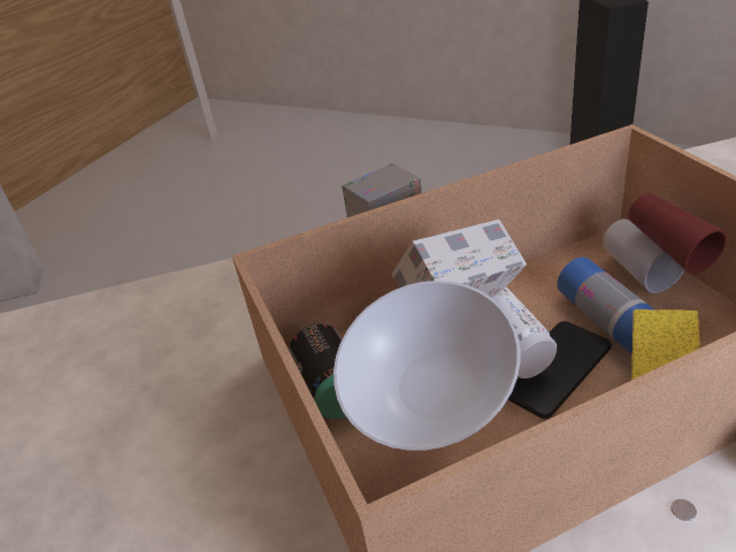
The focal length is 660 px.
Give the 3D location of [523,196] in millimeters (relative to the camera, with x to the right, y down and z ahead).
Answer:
(219, -113, 923)

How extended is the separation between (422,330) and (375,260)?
0.634 ft

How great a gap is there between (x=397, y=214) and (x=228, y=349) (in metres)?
0.301

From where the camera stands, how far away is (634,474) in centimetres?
64.0

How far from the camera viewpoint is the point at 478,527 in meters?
0.570

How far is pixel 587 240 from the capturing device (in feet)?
3.333

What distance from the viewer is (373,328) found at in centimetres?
69.9

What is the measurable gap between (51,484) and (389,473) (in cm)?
38.9

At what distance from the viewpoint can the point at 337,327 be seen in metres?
0.912

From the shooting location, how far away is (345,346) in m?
0.678

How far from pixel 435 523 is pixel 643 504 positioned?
0.253 meters

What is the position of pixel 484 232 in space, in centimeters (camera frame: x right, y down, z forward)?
(13.4, -5.0, 75.4)

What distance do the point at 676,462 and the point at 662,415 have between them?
100 millimetres

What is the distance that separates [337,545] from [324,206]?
2.282 meters

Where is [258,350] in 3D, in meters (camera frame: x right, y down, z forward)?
(-0.150, 0.101, 0.915)

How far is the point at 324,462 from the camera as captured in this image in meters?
0.598

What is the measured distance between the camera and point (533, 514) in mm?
598

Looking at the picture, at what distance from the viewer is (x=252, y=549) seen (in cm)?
67.6
